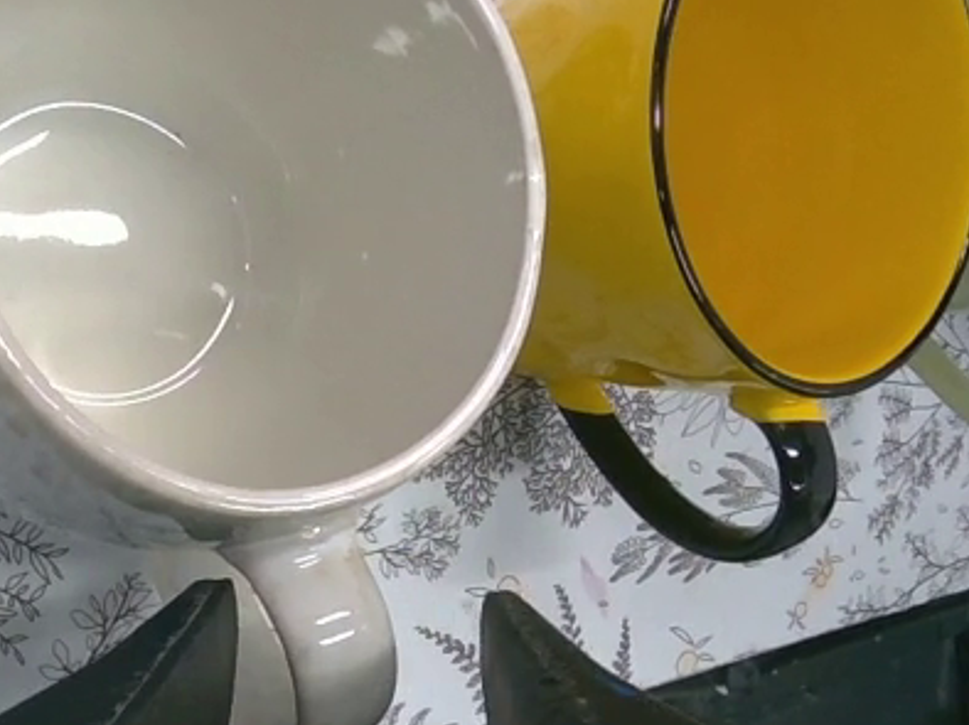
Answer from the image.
Input: If I put my fingers on the right side of the white speckled mug at 212,192, from the camera's view, are they between the white speckled mug at 212,192 and the yellow mug at 802,119?
Output: yes
Input: Compared with the yellow mug at 802,119, which side edge of the frame is the white speckled mug at 212,192 farther from, left or right?
Output: right
